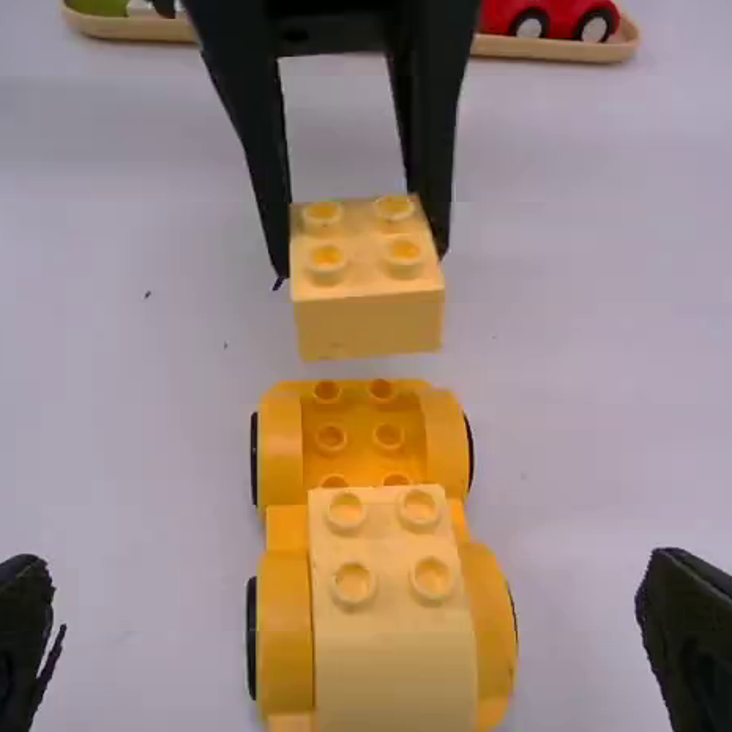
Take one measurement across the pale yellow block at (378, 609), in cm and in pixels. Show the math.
Actual size ≈ 3.2 cm
Endpoints: (313, 612), (469, 607)
Apparent size = √((469 − 313)² + (612 − 607)²) = 156 px
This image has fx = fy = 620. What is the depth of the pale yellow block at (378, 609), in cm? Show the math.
Depth = focal length × actual size ÷ apparent size = 620 × 3.2 ÷ 156 = 12.7 cm
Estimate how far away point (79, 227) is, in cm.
25.8
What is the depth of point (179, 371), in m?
0.211
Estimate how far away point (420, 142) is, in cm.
14.1
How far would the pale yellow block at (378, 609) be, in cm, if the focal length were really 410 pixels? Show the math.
Depth = focal length × actual size ÷ apparent size = 410 × 3.2 ÷ 156 = 8.4 cm
